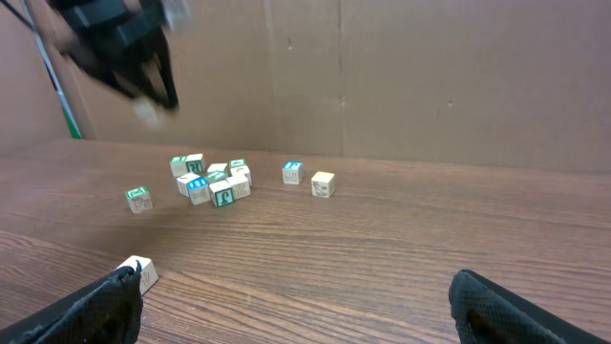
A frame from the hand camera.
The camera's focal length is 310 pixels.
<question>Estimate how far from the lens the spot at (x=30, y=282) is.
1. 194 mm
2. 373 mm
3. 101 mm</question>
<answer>2. 373 mm</answer>
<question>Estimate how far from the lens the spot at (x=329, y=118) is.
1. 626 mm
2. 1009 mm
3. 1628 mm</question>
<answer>1. 626 mm</answer>
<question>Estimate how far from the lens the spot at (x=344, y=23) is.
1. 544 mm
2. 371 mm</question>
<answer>1. 544 mm</answer>
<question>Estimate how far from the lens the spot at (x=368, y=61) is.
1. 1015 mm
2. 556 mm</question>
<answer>2. 556 mm</answer>
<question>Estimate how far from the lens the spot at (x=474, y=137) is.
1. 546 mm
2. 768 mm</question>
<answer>1. 546 mm</answer>
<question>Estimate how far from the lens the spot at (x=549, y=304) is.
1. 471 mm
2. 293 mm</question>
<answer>2. 293 mm</answer>
